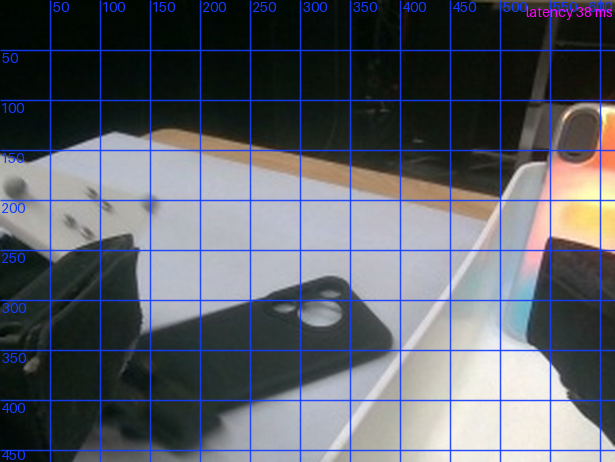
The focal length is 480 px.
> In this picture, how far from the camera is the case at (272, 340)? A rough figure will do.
Somewhere near 29 cm.
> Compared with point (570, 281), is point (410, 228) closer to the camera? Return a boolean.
False
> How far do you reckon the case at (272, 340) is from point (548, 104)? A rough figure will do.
I'd say 158 cm.
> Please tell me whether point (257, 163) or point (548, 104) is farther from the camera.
Point (548, 104) sits farther back.
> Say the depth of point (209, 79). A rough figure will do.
Estimated at 159 cm.
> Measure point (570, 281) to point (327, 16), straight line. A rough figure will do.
roughly 146 cm
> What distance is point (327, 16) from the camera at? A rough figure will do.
Looks like 139 cm.
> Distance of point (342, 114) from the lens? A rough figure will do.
161 cm from the camera.
